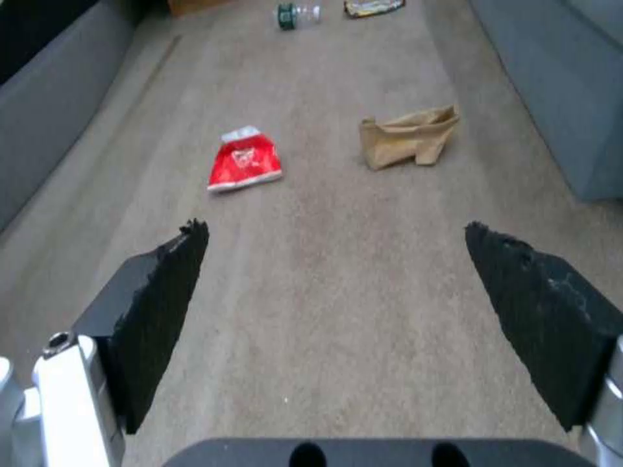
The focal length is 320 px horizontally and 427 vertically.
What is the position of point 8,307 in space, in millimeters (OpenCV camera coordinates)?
(-616, 111, 638)

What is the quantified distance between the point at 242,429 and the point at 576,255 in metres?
0.50

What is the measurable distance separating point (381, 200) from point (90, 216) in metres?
0.68

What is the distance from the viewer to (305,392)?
0.43m

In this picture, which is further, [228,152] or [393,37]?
[393,37]

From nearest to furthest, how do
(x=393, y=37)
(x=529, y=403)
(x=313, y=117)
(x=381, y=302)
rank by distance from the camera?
(x=529, y=403) < (x=381, y=302) < (x=313, y=117) < (x=393, y=37)

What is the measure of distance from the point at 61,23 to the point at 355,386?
1234mm

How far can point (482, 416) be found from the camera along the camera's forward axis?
37.1 cm

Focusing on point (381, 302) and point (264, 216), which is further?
point (264, 216)

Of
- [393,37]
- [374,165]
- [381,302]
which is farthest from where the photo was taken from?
[393,37]

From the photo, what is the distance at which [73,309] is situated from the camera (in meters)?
0.60

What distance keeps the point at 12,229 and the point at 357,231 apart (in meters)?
0.87

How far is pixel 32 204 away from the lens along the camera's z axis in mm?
837

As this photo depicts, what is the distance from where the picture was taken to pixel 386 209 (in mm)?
575

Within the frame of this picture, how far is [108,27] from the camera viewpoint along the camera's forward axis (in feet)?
4.02

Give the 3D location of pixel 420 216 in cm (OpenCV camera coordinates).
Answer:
(18.6, -2.4, 55.0)

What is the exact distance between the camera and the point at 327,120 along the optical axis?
76.5 cm

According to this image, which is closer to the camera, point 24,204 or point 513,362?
point 513,362

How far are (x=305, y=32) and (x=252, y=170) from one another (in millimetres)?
587

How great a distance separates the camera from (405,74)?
80.8cm

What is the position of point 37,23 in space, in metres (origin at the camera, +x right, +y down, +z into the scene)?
(-0.811, -0.468, 0.931)

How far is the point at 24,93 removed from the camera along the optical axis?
840 mm

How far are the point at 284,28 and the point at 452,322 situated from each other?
980mm
